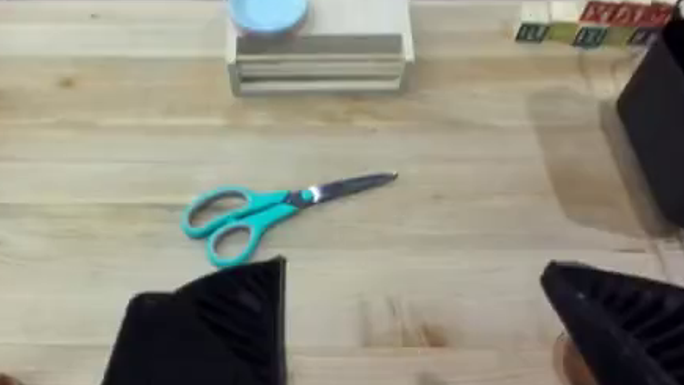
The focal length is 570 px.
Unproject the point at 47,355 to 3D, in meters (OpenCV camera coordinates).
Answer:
(-0.252, 0.140, 0.463)

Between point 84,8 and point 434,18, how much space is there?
40.3cm

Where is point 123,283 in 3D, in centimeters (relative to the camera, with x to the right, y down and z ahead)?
(-19.7, 8.2, 49.8)

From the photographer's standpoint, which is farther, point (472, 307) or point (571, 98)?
point (571, 98)

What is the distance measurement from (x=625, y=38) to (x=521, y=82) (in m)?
0.125

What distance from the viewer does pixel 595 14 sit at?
24.71 inches

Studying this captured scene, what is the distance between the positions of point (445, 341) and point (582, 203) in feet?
0.642

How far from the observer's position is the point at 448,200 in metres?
0.560

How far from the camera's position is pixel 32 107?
58.3 cm

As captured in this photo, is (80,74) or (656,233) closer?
(656,233)

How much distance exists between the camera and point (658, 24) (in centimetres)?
63.9

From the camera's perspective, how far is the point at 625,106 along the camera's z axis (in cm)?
56.2

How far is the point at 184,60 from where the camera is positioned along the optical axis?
62.5 centimetres

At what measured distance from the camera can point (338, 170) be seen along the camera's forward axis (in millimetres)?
569

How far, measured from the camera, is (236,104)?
23.60 inches

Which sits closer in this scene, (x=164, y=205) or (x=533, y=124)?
(x=164, y=205)

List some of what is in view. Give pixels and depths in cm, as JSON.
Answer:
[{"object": "scissors", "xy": [279, 211], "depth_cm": 53.2}]

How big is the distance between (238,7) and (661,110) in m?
0.390
